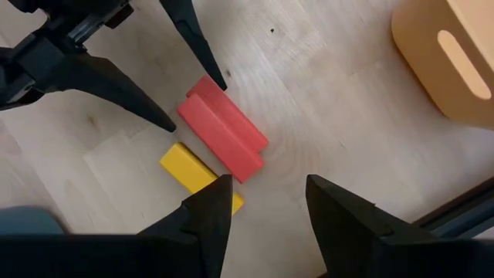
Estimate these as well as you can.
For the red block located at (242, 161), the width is 2.1 cm.
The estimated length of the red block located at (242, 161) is 7.5 cm.
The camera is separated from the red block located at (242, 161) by 18.5 cm.
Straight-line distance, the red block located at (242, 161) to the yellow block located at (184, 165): 4.9 cm.
